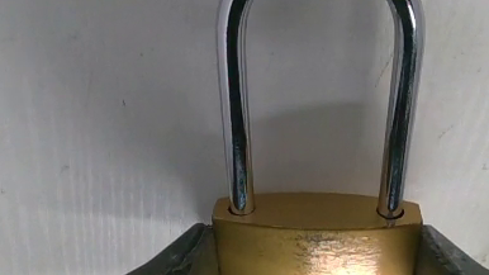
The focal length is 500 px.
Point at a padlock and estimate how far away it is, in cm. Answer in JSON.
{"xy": [317, 266], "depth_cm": 13.3}
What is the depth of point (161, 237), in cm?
15.4
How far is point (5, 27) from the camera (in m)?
0.112
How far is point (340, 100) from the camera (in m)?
0.135
